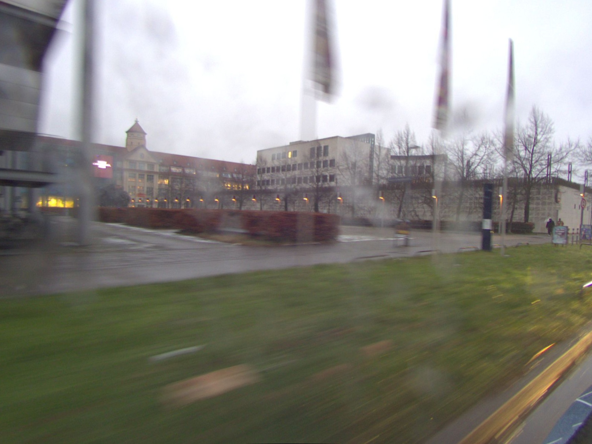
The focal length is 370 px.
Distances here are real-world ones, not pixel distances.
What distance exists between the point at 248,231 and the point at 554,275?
35.1ft

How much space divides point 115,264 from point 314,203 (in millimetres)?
51846

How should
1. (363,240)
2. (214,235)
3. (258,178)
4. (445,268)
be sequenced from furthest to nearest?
(258,178) → (363,240) → (214,235) → (445,268)

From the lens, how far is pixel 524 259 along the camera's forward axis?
39.7 feet

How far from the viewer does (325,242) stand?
16.5 m

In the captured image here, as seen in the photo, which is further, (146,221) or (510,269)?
(146,221)

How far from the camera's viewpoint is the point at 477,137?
41.4 meters

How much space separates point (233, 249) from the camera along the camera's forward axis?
41.1ft

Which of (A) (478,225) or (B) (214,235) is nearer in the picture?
(B) (214,235)

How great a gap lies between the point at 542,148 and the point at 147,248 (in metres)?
34.9

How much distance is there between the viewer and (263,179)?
62.7 metres

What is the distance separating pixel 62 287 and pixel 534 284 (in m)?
8.93

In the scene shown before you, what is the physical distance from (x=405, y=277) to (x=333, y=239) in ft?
31.2

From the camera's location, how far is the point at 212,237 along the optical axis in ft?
54.2

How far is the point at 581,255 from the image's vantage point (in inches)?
559

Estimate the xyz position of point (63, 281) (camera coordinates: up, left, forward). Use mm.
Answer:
(-1067, 4357, 6854)

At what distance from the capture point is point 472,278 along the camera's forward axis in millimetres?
7783

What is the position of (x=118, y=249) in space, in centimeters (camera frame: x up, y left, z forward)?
(-84, 554, 1145)

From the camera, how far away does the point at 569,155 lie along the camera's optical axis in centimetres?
3246

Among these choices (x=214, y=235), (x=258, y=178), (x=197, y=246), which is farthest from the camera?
(x=258, y=178)

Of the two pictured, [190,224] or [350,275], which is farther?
[190,224]

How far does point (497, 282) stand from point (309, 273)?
395 centimetres

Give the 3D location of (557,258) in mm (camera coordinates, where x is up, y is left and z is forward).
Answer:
(-1180, -8918, 12630)
